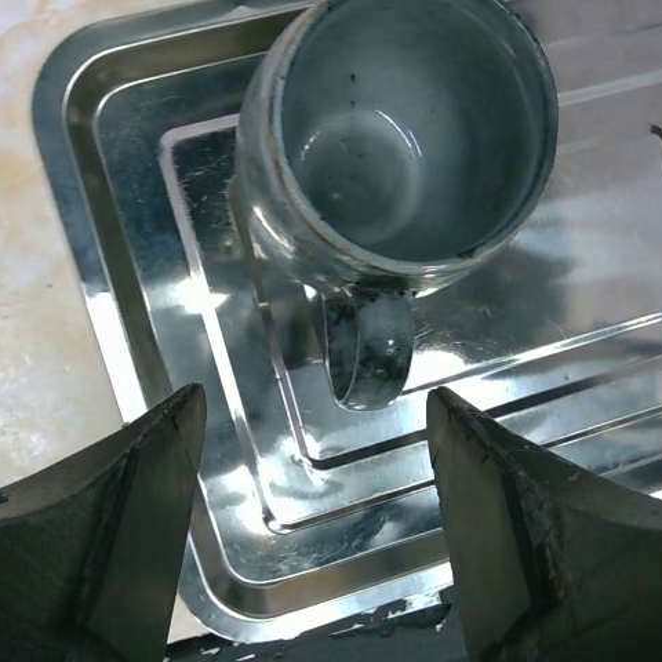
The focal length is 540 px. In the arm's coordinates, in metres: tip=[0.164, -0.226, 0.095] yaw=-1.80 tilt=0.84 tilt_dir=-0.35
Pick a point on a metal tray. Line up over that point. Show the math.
Metal tray: pixel (596, 337)
Going straight down, the gripper lands at: (292, 369)
Error right in the image ~ 0.141 m
Error up in the image ~ 0.012 m
Image right, in the arm's axes = (cos(yaw), sin(yaw)) = (cos(-1.80), sin(-1.80)) = (-0.227, -0.974)
Image up, in the arm's axes = (-sin(yaw), cos(yaw)) = (0.974, -0.227)
Move = error right * image right + error up * image up = 0.141 * (-0.227, -0.974) + 0.012 * (0.974, -0.227) = (-0.020, -0.140) m
New position = tip + move = (0.164, -0.226) + (-0.020, -0.140) = (0.144, -0.366) m
Length of the move = sqrt((-0.020)**2 + (-0.140)**2) = 0.141 m
Lined up before moving (within 0.02 m)? 0.141 >= 0.02, so no
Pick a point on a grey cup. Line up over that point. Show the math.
Grey cup: pixel (396, 138)
Going straight down, the gripper lands at: (292, 369)
Error right in the image ~ 0.043 m
Error up in the image ~ 0.096 m
Image right, in the arm's axes = (cos(yaw), sin(yaw)) = (cos(-1.80), sin(-1.80)) = (-0.227, -0.974)
Image up, in the arm's axes = (-sin(yaw), cos(yaw)) = (0.974, -0.227)
Move = error right * image right + error up * image up = 0.043 * (-0.227, -0.974) + 0.096 * (0.974, -0.227) = (0.084, -0.064) m
New position = tip + move = (0.164, -0.226) + (0.084, -0.064) = (0.248, -0.290) m
Length of the move = sqrt(0.084**2 + (-0.064)**2) = 0.106 m
Lined up before moving (within 0.02 m)? 0.106 >= 0.02, so no
